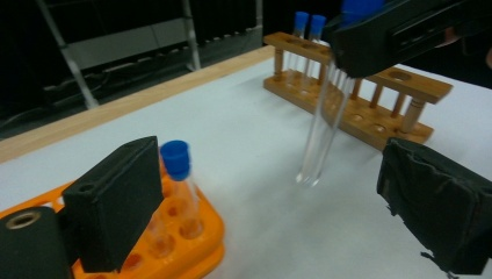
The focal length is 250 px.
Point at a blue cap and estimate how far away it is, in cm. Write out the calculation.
Position in the image: (174, 154)
Endpoints: (172, 140), (178, 181)
Size in the image = √((178 - 172)² + (181 - 140)²) = 41 px
True size ≈ 2.3 cm
Depth = focal length × true size / size in the image = 250 × 2.3 / 41 = 14.0 cm
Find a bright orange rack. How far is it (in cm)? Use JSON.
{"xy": [195, 256], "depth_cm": 17.1}
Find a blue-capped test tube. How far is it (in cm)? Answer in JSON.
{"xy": [301, 18], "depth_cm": 33.0}
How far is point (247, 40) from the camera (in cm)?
243.5
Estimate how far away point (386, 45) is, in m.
0.105
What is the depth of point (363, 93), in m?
0.401
